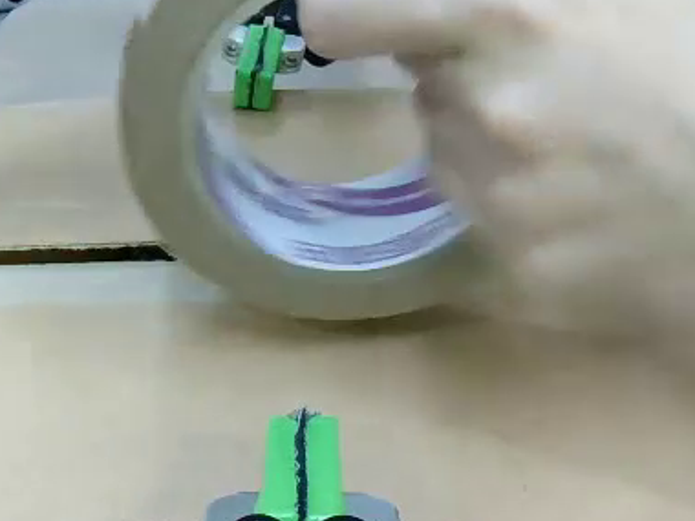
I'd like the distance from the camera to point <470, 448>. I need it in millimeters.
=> 162 millimeters
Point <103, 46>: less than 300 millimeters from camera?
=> No
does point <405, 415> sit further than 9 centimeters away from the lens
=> Yes
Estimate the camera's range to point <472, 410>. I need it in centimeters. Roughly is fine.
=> 17 centimeters
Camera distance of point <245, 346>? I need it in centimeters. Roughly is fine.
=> 20 centimeters
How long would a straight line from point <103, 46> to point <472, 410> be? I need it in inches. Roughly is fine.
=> 21 inches
